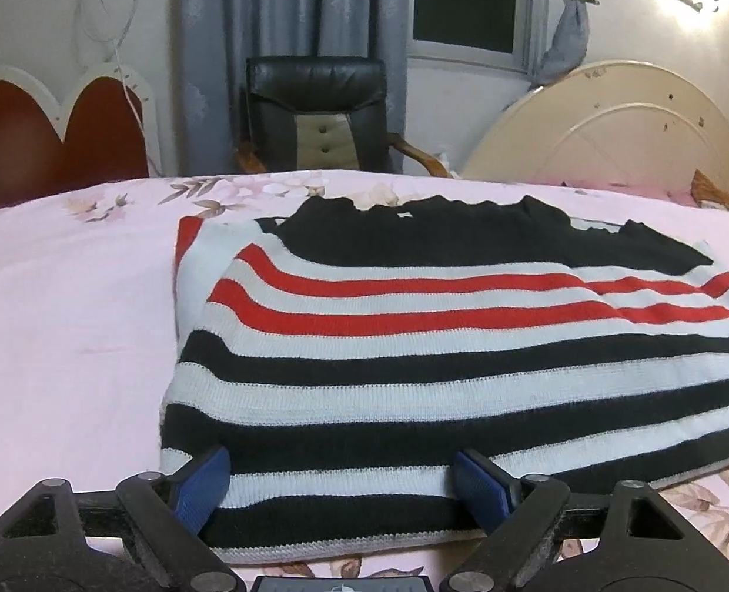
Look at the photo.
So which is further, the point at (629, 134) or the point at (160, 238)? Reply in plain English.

The point at (629, 134) is the farther one.

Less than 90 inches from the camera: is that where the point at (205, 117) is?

Yes

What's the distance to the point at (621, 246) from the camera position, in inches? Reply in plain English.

Around 13.3 inches.

